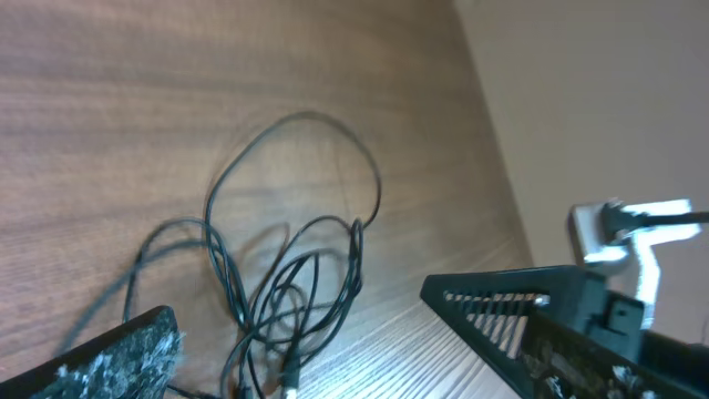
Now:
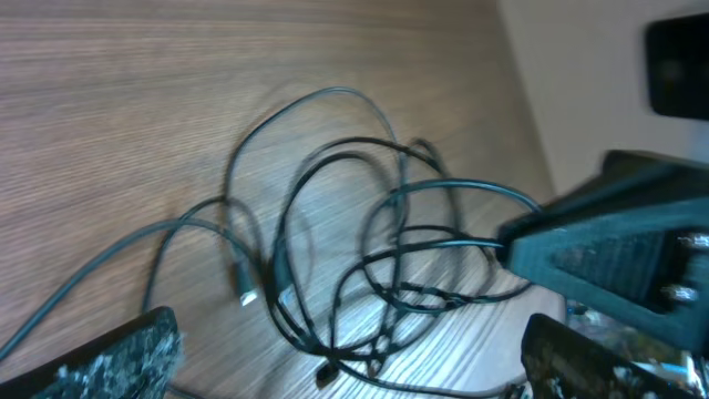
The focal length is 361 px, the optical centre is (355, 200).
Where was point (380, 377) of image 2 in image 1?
out of view
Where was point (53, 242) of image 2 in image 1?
[33, 253]
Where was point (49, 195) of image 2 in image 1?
[40, 214]
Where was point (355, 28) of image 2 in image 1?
[338, 108]
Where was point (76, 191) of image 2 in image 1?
[64, 213]
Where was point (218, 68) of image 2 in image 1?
[208, 129]
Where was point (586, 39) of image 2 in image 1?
[560, 135]
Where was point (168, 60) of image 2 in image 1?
[166, 119]
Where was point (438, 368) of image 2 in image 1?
out of view
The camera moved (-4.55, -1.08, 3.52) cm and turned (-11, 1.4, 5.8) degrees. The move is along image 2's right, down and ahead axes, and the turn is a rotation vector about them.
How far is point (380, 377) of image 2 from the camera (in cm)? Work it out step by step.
Match in image 1: out of view, so can't triangulate
Estimated depth ≈ 32.2 cm
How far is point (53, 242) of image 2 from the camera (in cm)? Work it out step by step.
Match in image 1: (33, 253)
Lens distortion: small
Corrected for the turn = (33, 253) rotated by (11, -1.4, -5.8) degrees = (27, 217)
Disparity in x = 27 − 53 = -26 px
Pixels from centre = 27 − 355 = -328 px
Depth = (focal length × move right − pixels from centre × move ahead) ÷ disparity = (361 × (-4.55) − (-328) × 3.52) ÷ (-26) = (-1642.55 − (-1154.56)) ÷ (-26) = -487.99 ÷ (-26) = 18.8 cm
